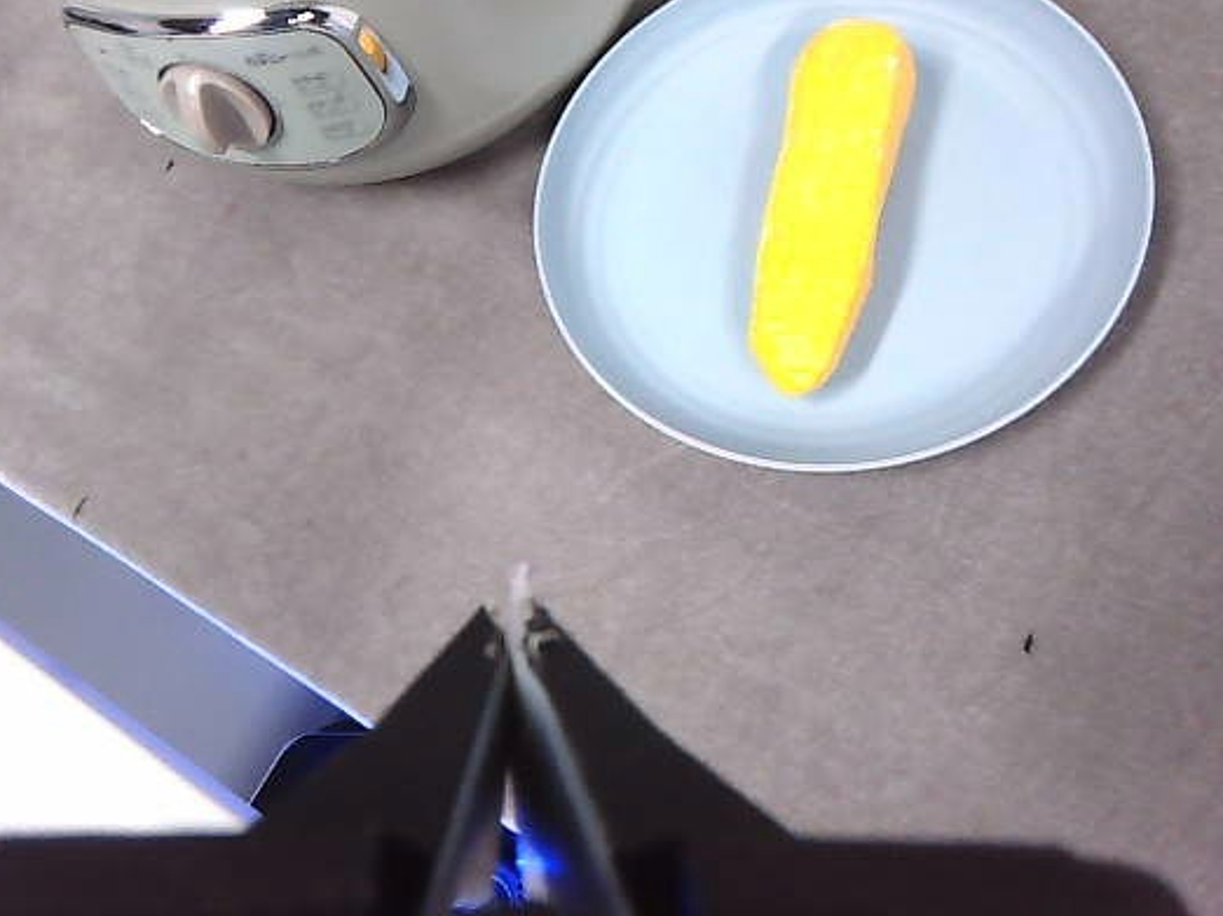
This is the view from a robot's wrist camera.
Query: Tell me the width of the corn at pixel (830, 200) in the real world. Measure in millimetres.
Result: Around 37 mm, I'd say.
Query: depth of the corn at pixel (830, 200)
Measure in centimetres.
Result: About 34.3 cm from the camera.
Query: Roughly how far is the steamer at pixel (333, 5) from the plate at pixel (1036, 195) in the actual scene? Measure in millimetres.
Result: My estimate is 240 mm.
